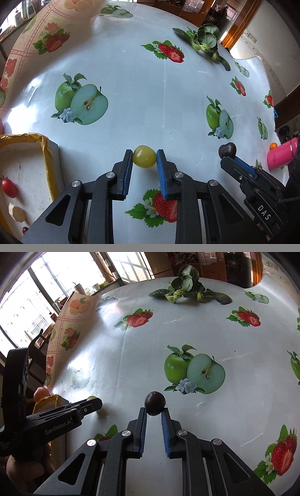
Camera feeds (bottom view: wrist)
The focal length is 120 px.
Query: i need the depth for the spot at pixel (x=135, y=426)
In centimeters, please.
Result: about 9.0 centimeters
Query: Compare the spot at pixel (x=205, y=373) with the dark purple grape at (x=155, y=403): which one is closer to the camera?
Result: the dark purple grape at (x=155, y=403)
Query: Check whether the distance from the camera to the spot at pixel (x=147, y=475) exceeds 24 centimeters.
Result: nope
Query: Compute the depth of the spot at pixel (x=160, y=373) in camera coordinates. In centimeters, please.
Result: about 17.3 centimeters
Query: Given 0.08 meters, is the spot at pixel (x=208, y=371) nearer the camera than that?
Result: nope
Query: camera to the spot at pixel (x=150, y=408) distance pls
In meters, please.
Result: about 0.120 meters
